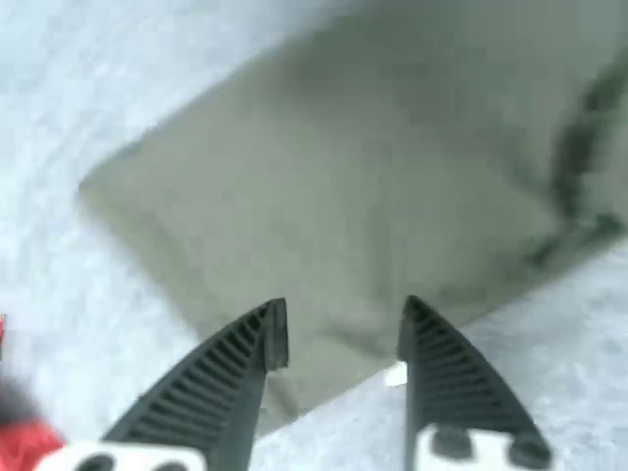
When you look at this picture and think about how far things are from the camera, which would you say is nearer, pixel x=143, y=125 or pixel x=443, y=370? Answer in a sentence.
It looks like pixel x=443, y=370 is nearer.

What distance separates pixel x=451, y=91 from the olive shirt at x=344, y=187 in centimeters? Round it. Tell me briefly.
Approximately 6cm.

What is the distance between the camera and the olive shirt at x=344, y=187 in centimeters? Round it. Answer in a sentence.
I'd say 21cm.

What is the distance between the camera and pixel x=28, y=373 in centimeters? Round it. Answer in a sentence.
It's 24cm away.

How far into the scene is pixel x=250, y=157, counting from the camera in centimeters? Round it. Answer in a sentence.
The camera is 21cm from pixel x=250, y=157.

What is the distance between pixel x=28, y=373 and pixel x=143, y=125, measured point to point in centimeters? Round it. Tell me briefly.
Estimated: 15cm.

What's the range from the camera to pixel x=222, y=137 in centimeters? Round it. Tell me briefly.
Around 20cm.

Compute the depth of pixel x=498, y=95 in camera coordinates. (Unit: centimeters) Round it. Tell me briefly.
Maybe 19cm.

